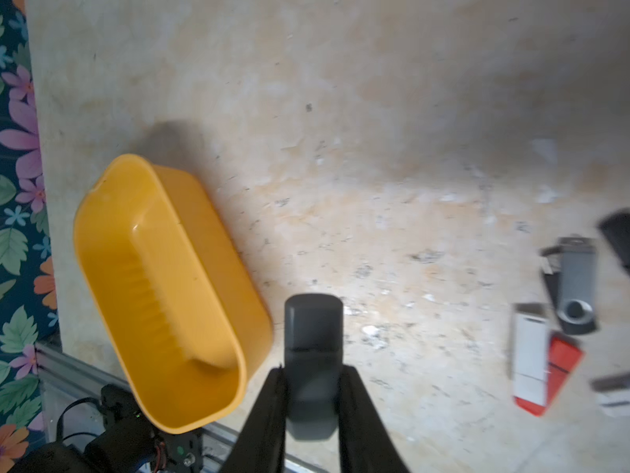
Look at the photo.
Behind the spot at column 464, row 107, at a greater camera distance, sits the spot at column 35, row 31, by 16.2cm.
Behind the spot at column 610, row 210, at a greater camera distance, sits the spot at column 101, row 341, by 22.3cm.
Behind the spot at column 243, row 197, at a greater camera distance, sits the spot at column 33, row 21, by 9.4cm.
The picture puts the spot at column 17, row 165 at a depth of 43.6cm.
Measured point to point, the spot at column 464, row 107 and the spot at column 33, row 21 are 58.1cm apart.
